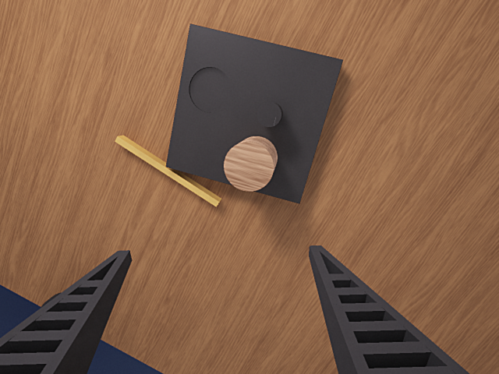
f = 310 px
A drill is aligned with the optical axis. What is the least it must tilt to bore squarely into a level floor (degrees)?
16 degrees.

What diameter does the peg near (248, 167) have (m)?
0.05 m.

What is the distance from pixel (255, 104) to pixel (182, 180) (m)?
0.15 m.

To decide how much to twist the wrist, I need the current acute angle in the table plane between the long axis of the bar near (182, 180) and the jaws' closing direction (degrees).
33 degrees.

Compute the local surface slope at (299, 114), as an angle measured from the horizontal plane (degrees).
0 degrees.

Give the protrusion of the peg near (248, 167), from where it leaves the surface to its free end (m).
0.07 m.

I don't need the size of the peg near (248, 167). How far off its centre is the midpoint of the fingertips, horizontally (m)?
0.02 m.

